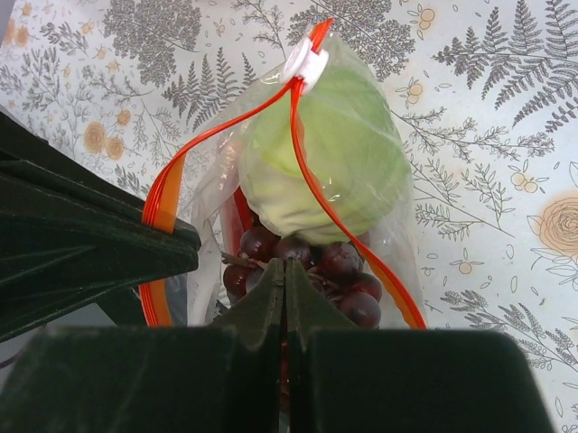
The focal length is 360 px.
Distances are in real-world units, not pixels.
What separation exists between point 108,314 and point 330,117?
409mm

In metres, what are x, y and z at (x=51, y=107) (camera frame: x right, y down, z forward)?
(-0.326, -0.155, 0.482)

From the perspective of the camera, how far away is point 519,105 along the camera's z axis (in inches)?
10.25

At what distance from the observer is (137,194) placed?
41.9 cm

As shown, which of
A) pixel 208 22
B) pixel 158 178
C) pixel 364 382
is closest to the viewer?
pixel 364 382

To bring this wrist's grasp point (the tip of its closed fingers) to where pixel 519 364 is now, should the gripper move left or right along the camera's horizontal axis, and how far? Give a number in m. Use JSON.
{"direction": "right", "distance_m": 0.022}

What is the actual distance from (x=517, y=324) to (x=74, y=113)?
1.780 feet

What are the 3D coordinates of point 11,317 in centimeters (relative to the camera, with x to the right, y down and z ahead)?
(-9.4, 3.3, 11.8)

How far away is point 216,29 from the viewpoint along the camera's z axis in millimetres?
369

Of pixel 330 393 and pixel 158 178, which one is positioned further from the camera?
pixel 158 178

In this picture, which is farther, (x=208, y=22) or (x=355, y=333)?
(x=208, y=22)

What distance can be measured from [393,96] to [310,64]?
0.643 ft

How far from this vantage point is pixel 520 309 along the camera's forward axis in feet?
0.862

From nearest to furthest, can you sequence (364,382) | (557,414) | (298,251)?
1. (364,382)
2. (298,251)
3. (557,414)

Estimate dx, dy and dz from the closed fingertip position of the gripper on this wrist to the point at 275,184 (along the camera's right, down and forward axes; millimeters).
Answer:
(-5, -36, 21)

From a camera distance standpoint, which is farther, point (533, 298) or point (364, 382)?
point (533, 298)

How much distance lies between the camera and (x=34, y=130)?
499mm

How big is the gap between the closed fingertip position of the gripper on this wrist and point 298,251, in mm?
27

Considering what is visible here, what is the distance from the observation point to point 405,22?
0.292 metres

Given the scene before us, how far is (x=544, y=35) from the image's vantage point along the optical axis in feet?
0.832

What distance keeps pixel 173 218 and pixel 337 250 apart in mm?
86

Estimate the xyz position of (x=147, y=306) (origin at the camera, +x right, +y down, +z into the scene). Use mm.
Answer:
(-57, 35, 143)

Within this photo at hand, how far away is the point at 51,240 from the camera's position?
10.6 cm

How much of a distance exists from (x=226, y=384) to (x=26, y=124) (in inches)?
24.46

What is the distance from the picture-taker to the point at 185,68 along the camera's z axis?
0.386 m

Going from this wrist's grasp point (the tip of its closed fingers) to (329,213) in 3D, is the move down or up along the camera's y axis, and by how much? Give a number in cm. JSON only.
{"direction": "up", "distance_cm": 2.2}

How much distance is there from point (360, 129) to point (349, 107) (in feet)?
0.038
